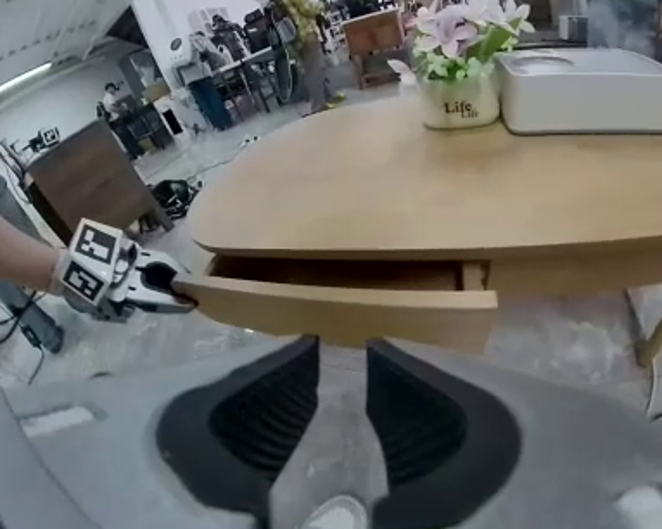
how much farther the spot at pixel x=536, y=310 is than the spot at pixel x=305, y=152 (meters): 0.110
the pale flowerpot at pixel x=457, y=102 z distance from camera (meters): 0.303
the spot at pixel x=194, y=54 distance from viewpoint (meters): 2.337
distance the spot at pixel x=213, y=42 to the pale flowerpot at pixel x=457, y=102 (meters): 4.378
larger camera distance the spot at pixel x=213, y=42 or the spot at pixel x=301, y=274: spot at pixel x=213, y=42
